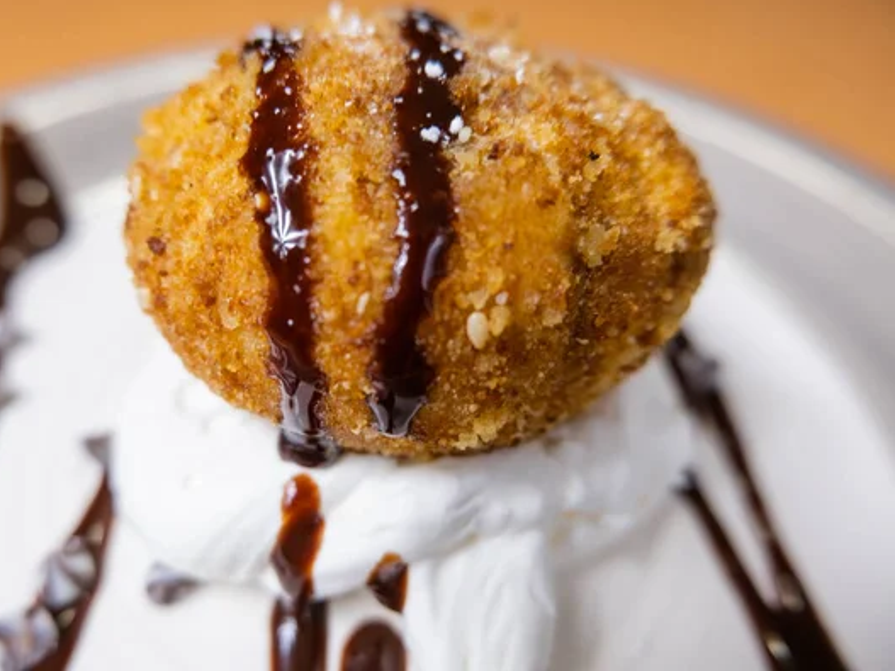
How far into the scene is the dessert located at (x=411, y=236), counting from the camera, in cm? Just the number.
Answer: 16.5
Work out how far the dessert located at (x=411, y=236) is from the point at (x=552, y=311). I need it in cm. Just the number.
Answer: 2.0
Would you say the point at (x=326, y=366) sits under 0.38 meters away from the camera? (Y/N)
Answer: Y
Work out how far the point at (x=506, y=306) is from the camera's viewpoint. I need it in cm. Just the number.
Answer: 16.8
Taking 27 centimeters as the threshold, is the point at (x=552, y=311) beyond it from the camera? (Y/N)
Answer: N
